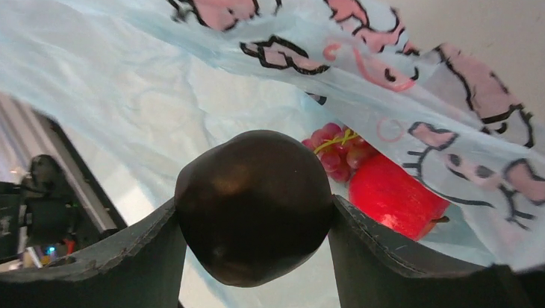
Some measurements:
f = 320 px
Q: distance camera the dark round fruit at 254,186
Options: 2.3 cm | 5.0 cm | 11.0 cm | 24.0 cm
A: 11.0 cm
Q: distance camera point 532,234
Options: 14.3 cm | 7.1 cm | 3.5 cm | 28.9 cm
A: 14.3 cm
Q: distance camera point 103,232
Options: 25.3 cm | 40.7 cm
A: 40.7 cm
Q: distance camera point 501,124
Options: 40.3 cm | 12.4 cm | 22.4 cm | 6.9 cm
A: 22.4 cm
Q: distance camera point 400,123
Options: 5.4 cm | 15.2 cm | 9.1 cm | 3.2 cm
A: 15.2 cm
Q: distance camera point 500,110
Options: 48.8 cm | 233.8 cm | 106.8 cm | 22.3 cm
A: 22.3 cm
